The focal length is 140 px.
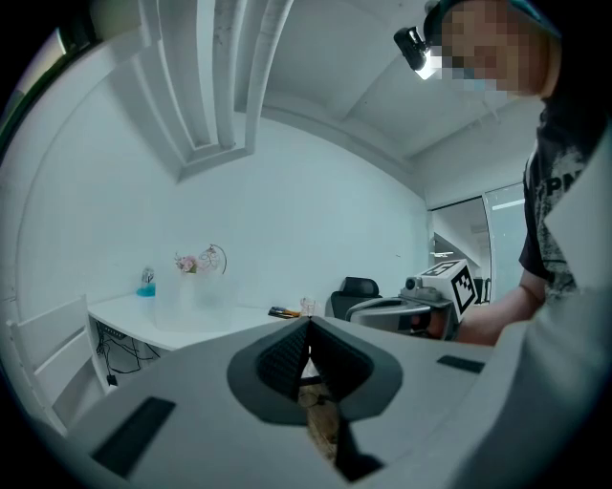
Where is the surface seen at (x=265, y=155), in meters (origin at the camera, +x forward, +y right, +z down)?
(1.102, -0.362, -0.778)

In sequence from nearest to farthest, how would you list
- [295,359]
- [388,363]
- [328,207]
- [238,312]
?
[388,363] → [295,359] → [238,312] → [328,207]

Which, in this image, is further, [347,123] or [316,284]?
[347,123]

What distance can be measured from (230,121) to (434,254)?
9.558ft

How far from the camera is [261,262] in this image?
1.008 m

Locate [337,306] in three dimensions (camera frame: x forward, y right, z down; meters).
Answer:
(1.093, 0.238, 0.490)

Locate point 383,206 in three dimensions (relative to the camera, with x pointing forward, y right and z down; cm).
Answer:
(152.4, 88.3, -44.4)

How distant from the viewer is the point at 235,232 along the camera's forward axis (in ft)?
3.163

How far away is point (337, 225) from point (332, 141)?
992 mm

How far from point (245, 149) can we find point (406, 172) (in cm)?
243.9

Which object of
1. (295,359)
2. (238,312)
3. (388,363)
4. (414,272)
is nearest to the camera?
(388,363)

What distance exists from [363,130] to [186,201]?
2.380 metres

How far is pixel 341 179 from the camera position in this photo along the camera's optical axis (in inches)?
53.20

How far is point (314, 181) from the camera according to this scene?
4.049ft

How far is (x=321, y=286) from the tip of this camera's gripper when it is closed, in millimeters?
1085

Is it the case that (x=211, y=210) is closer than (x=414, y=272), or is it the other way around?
(x=211, y=210)

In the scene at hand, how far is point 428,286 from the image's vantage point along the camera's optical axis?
0.575 ft

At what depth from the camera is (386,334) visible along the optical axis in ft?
0.233

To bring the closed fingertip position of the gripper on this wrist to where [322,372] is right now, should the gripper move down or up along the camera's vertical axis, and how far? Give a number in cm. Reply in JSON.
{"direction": "down", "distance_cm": 3.8}

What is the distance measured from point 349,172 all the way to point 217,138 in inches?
50.59

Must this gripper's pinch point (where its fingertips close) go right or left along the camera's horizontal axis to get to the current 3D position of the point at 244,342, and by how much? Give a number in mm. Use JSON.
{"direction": "left", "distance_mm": 43}

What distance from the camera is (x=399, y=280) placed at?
1.496 meters

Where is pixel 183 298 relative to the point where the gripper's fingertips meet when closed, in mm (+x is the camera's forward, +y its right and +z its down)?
(514, -692, 242)

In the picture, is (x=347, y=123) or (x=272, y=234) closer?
(x=272, y=234)

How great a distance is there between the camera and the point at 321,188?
125.4 cm

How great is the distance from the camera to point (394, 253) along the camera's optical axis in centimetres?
150.3

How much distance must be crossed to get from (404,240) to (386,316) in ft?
5.969
